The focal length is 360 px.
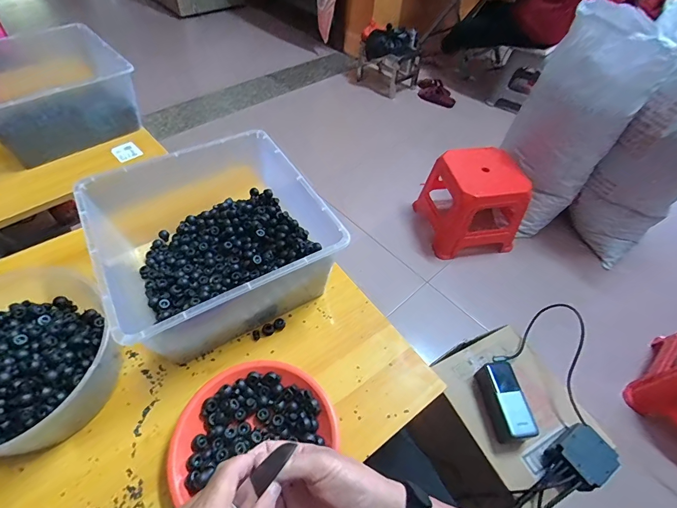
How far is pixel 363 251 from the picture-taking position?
130.4 cm

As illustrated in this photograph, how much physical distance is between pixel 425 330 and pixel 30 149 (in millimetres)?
1117

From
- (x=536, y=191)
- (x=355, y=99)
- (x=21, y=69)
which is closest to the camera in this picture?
(x=21, y=69)

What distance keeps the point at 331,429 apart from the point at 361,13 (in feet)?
6.295

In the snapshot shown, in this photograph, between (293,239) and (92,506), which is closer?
(92,506)

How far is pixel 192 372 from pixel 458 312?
85.3 centimetres

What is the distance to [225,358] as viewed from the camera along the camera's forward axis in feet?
1.713

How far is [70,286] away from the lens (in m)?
0.550

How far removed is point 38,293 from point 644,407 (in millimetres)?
1335

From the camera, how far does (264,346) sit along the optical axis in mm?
537

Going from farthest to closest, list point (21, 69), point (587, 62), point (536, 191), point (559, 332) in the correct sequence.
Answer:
point (536, 191), point (587, 62), point (21, 69), point (559, 332)

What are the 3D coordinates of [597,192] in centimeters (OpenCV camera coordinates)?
(84.0, -19.9, 117.7)

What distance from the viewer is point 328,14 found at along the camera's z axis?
70.60 inches

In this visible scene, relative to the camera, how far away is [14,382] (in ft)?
1.345

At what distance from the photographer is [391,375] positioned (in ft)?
1.704

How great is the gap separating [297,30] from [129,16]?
3.765 feet

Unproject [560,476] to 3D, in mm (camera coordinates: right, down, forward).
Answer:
(363, 364, 592)

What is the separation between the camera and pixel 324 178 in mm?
1982

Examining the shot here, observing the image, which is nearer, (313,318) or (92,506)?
(92,506)

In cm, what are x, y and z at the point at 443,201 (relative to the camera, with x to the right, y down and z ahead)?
(41.3, -20.5, 142.8)

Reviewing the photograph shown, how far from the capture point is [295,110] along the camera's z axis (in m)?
1.757

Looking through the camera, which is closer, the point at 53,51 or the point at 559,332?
the point at 559,332

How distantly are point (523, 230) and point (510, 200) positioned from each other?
0.185 m
